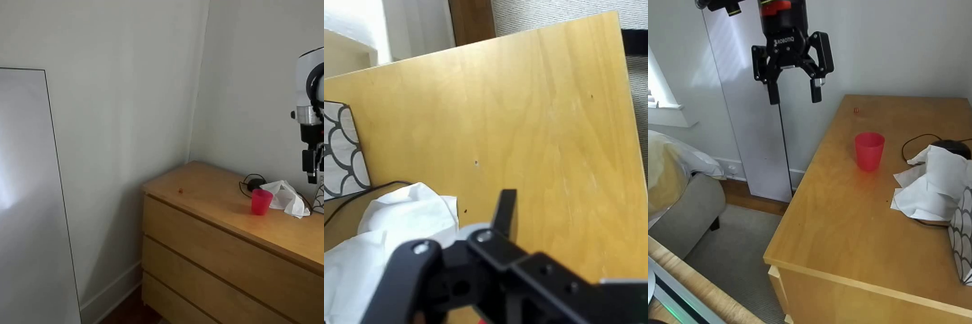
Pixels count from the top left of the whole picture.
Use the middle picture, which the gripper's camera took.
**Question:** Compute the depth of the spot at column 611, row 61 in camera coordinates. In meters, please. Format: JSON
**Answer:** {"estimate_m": 0.371}

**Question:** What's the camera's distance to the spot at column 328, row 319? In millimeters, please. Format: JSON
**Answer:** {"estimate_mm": 423}

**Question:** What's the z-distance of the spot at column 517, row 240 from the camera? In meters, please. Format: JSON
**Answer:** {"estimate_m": 0.426}

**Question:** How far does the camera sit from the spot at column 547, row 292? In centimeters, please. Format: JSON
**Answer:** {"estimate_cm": 8.2}

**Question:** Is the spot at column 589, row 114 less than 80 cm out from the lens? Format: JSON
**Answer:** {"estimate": true}

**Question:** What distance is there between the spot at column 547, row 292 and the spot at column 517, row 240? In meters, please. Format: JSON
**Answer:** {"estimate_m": 0.351}

